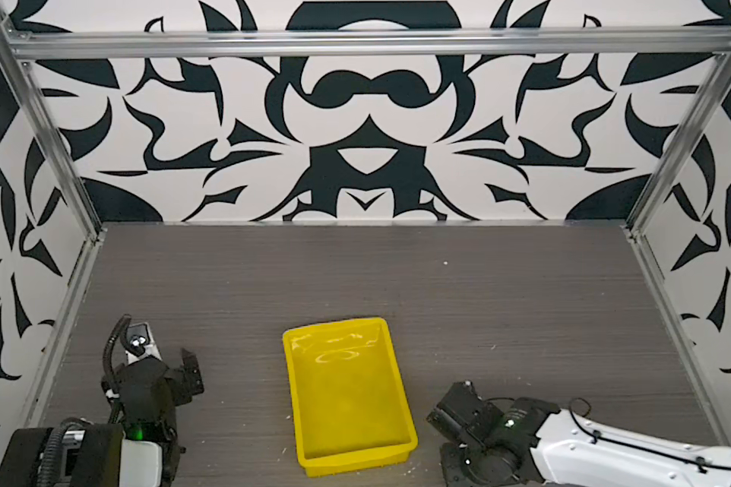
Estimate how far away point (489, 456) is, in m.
0.623
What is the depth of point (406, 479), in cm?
89.0
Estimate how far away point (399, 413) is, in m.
0.892
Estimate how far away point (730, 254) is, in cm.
99.3
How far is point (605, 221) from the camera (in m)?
1.278
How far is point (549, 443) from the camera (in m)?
0.580
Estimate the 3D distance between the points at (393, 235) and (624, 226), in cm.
50.9
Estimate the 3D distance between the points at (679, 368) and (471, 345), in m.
0.370
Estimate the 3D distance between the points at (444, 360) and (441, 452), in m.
0.263
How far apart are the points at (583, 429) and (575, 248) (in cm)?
76.1
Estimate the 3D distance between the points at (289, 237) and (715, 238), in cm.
82.0
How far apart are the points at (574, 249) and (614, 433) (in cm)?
76.6
